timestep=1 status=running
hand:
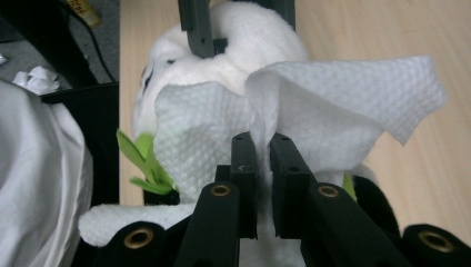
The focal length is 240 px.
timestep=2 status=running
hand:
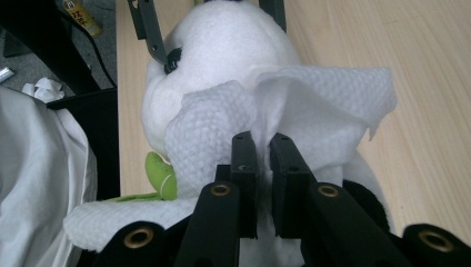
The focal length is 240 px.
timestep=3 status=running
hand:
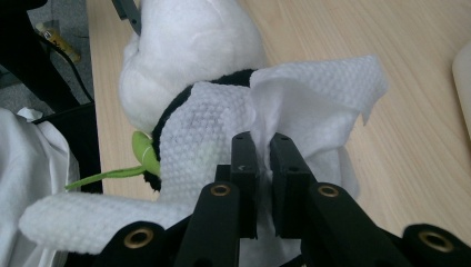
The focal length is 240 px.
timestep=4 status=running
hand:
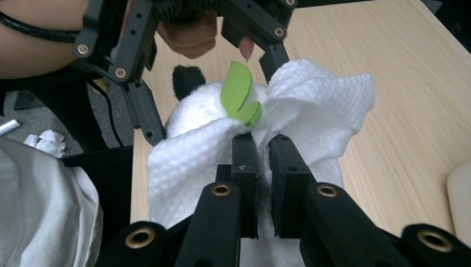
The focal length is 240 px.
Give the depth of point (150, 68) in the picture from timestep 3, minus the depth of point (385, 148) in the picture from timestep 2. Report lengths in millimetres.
-89 mm
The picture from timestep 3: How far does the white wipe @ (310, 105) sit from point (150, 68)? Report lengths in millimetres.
around 99 mm
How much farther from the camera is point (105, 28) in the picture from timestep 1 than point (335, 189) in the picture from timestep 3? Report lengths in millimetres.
1016 mm
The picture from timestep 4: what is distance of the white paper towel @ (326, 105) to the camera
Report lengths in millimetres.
around 103 mm
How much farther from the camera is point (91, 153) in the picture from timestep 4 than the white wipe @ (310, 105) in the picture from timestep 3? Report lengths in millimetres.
444 mm
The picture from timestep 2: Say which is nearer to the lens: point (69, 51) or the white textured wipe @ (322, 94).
the white textured wipe @ (322, 94)
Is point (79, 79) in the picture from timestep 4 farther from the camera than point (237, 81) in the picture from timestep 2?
yep
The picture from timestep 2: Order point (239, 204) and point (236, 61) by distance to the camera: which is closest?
point (239, 204)
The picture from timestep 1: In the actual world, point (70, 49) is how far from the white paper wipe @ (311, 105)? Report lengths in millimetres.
around 481 mm
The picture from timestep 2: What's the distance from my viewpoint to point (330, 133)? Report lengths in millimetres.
around 121 mm
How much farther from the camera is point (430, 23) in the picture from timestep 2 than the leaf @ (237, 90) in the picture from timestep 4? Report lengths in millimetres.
167 mm
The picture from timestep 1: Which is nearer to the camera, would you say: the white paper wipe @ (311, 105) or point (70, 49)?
the white paper wipe @ (311, 105)
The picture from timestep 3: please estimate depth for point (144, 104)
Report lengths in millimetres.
around 157 mm
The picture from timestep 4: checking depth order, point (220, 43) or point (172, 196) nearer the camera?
point (172, 196)
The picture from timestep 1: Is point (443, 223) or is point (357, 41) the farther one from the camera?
point (357, 41)
